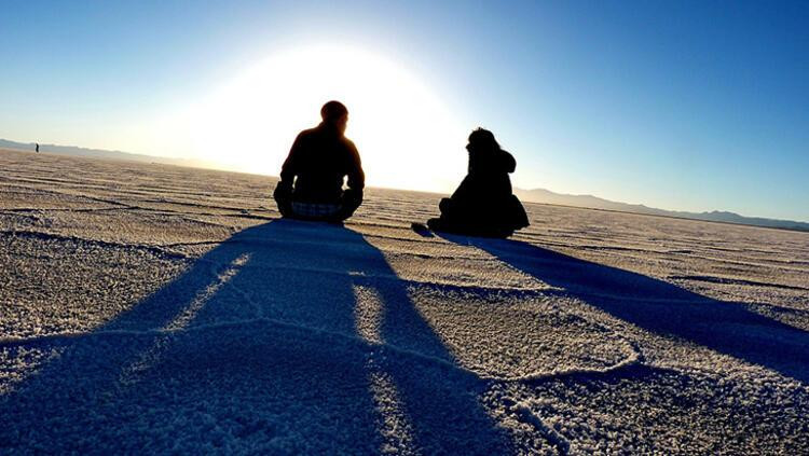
Going straight from the spot at pixel column 478, row 225 to the person in hooded jacket located at column 483, row 194 covers 0.25 meters.
The person in hooded jacket lies at roughly 4.06 meters from the camera.
The estimated depth of the spot at pixel column 299, row 183 from the camera is 3.82 meters.
The spot at pixel column 487, row 159 appears at a camera distance of 4.06 meters.
The spot at pixel column 496, row 208 lies at roughly 4.01 meters from the camera.
The estimated depth of the spot at pixel column 478, row 225 from the camera is 3.99 meters.
